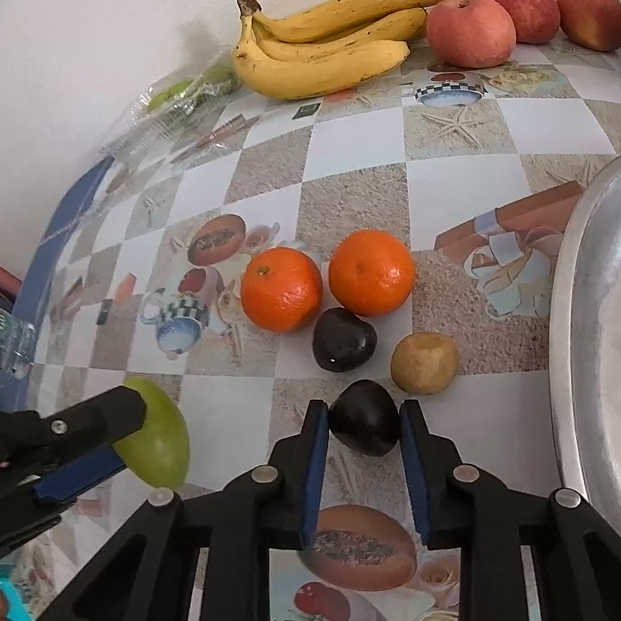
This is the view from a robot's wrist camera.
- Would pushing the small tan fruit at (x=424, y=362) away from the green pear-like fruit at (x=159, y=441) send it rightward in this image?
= yes
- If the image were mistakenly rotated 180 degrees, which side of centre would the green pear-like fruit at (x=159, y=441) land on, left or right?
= right
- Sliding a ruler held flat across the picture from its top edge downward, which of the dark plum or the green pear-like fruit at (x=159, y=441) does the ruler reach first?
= the dark plum
